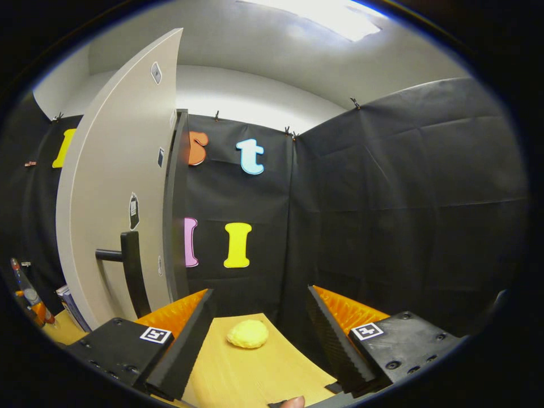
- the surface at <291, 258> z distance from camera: 84.4 cm.
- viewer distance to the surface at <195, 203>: 74.9 cm.
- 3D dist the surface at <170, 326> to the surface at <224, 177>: 79.9 cm.
